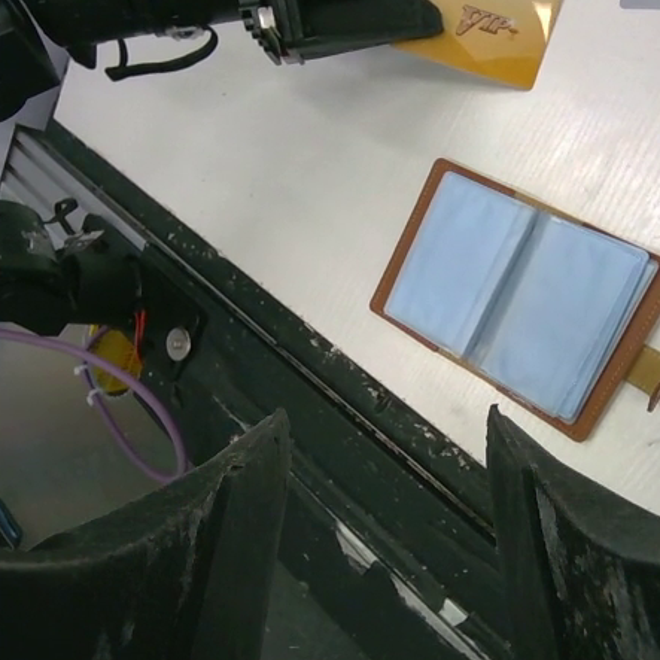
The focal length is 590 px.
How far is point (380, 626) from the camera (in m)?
0.380
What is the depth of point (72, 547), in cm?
7.1
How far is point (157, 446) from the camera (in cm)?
50.6
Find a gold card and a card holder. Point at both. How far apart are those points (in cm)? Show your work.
Gold card: at (498, 32), depth ≈ 33.3 cm
Card holder: at (541, 303), depth ≈ 31.5 cm
Gap in the image plane ≈ 15.8 cm
Depth gap = 33.3 - 31.5 = 1.8 cm
Total distance = √(gap in the image plane² + depth gap²) = √(15.8² + 1.8²) = 15.9 cm
